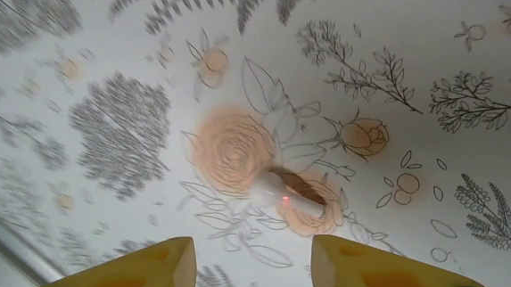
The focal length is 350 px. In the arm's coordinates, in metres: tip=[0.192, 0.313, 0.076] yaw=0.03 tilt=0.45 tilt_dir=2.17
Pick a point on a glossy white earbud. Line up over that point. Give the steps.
Glossy white earbud: at (267, 191)
Where the gripper would land: (289, 189)
Gap right in the picture ≈ -0.009 m
Gap up in the picture ≈ -0.001 m
Picture right, in the arm's axes = (cos(yaw), sin(yaw)) = (cos(0.03), sin(0.03)) = (1.000, 0.030)
Picture up, in the arm's axes = (-sin(yaw), cos(yaw)) = (-0.030, 1.000)
Move = gap right × picture right + gap up × picture up = -0.009 × (1.000, 0.030) + (-0.001) × (-0.030, 1.000) = (-0.009, -0.001) m
Target = tip + move = (0.192, 0.313) + (-0.009, -0.001) = (0.183, 0.312) m
Length of the move = √((-0.009)² + (-0.001)²) = 0.009 m
Already lined up (within 0.02 m)? 0.009 < 0.02, so yes
